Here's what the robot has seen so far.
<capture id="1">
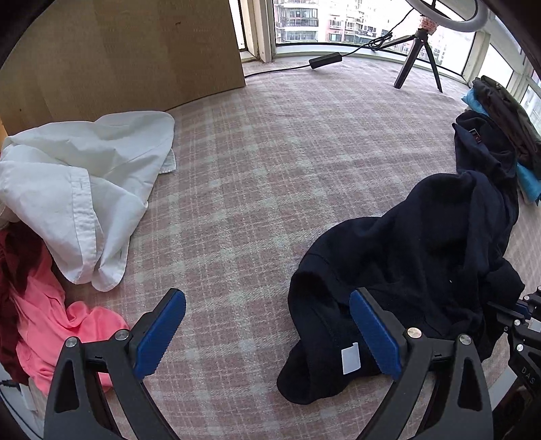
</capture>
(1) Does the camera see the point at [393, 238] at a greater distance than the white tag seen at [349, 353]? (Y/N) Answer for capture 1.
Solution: Y
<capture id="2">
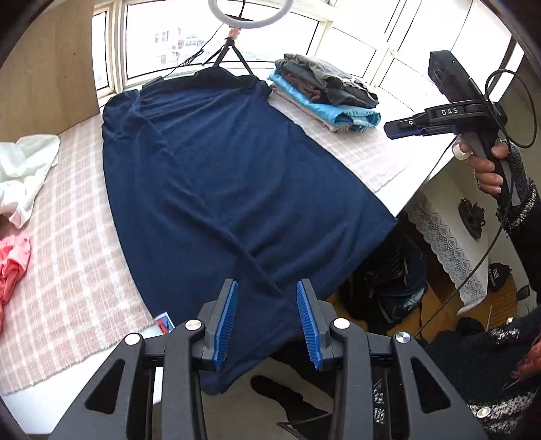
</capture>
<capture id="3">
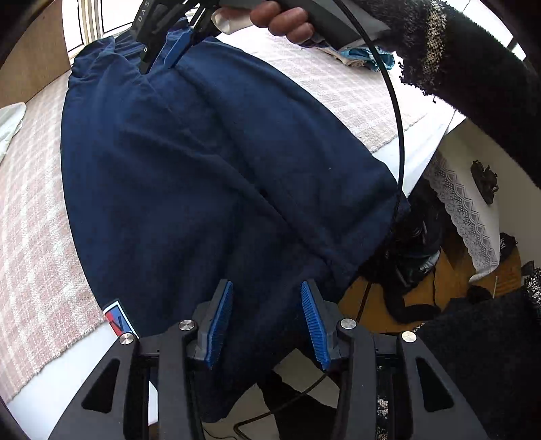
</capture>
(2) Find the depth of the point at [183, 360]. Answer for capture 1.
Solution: approximately 14.1 centimeters
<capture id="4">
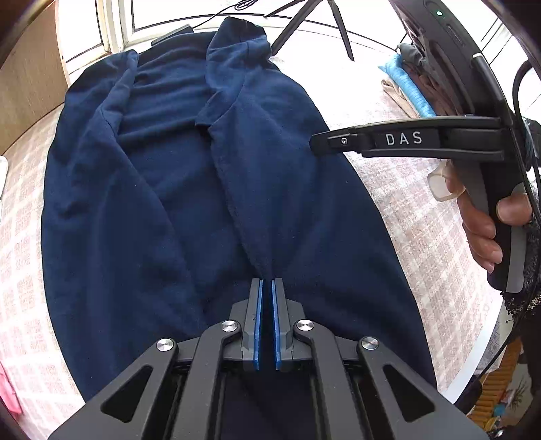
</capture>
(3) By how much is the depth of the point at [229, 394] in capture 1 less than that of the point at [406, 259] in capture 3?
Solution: 52.5 centimeters
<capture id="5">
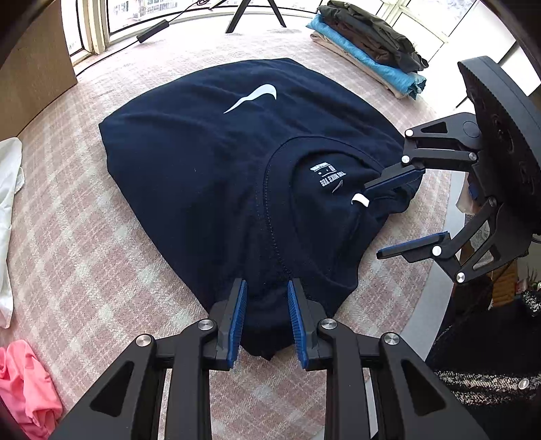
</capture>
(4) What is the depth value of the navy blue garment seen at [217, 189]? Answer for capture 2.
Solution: approximately 35.8 centimeters
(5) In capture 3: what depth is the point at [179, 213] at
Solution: approximately 14.4 centimeters
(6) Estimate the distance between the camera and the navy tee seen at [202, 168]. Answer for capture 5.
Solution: approximately 14.1 centimeters
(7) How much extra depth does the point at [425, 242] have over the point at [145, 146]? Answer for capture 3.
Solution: approximately 46.3 centimeters
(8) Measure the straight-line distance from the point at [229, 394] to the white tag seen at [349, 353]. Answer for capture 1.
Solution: approximately 10.5 centimeters
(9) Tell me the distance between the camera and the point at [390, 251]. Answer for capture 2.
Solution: approximately 81.0 centimeters
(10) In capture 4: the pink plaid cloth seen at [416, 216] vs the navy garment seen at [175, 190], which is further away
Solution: the pink plaid cloth
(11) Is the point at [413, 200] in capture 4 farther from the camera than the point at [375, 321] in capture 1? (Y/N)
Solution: Y
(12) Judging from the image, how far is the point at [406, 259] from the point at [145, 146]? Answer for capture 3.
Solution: approximately 81.9 centimeters
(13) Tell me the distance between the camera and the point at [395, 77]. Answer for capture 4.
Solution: approximately 27.7 centimeters
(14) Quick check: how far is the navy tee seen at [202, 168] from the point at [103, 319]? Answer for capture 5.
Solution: approximately 14.2 centimeters
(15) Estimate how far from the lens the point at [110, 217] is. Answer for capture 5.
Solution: approximately 13.8 centimeters
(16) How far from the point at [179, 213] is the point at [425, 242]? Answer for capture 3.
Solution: approximately 81.1 centimeters
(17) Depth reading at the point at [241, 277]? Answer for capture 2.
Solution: approximately 27.8 centimeters
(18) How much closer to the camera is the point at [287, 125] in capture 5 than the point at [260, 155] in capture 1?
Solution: 5.0 centimeters
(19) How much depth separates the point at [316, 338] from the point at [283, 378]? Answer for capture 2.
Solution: approximately 76.2 centimeters
